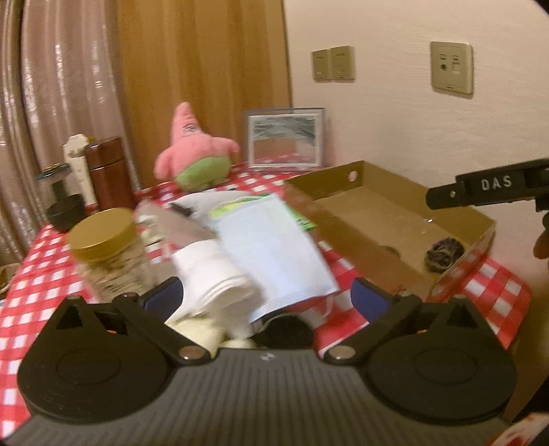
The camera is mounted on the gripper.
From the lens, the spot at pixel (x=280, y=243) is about 27 cm away.
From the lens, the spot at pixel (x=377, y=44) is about 42 cm away.
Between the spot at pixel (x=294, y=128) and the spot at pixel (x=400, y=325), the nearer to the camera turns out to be the spot at pixel (x=400, y=325).
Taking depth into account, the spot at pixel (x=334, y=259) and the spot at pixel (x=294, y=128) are 42 cm apart.
